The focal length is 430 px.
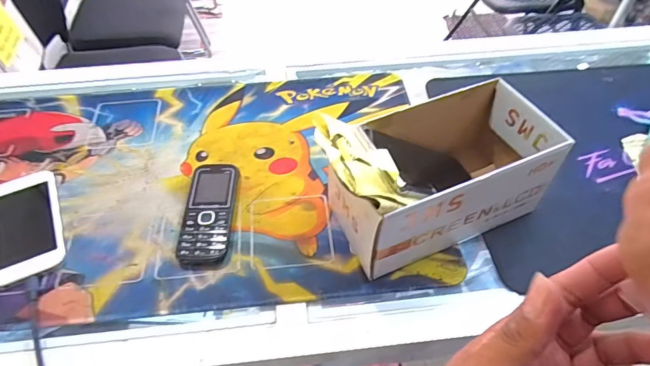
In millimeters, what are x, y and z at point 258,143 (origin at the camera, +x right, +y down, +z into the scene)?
(-74, -44, 485)

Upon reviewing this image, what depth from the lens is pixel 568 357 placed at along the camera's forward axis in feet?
0.817

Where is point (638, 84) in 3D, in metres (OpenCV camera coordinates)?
(0.392, -0.123, 0.543)

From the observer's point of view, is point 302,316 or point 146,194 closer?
point 302,316

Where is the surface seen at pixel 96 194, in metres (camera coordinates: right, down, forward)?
(-0.229, 0.011, 0.437)

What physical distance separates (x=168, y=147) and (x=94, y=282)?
0.544 feet

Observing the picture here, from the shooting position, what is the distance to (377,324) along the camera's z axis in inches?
14.04

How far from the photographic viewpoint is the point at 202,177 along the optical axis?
438mm

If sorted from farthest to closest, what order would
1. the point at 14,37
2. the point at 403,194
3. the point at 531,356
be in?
the point at 14,37 → the point at 403,194 → the point at 531,356

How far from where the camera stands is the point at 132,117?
51.3cm

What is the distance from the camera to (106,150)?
481mm

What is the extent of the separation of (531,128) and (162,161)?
1.207ft

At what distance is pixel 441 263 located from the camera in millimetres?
388

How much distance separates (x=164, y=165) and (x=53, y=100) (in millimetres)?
192

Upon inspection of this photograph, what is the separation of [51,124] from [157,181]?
0.167m

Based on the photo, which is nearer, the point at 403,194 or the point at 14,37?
the point at 403,194

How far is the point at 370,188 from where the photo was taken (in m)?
0.293

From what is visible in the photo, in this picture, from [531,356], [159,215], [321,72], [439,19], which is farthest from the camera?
[439,19]

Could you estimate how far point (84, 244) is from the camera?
0.401 metres

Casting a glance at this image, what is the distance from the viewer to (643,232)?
0.152 metres

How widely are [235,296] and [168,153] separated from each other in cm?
19.2

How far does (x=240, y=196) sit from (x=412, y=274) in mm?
183

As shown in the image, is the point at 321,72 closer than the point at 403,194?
No
